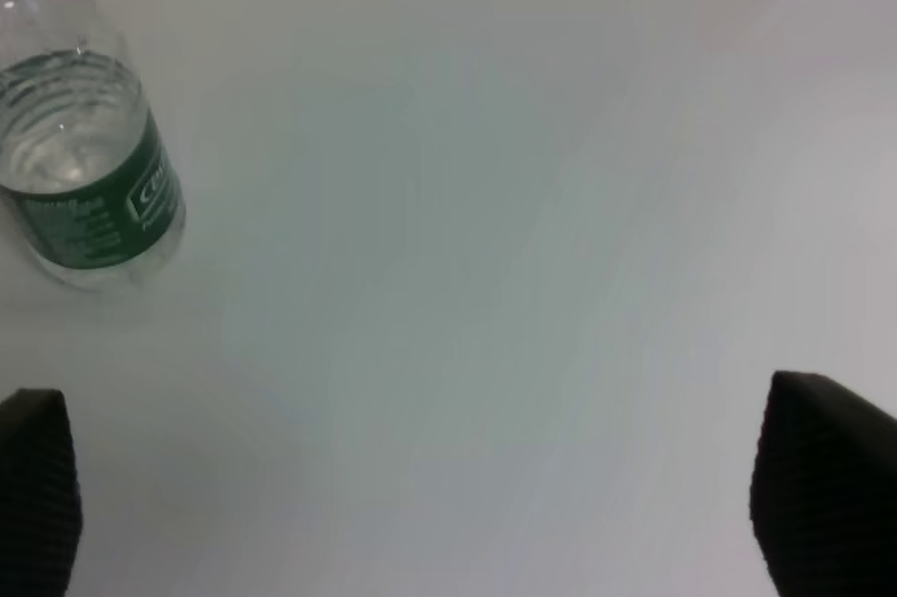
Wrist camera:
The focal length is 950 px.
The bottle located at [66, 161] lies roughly 0.22 metres from the fingertips.
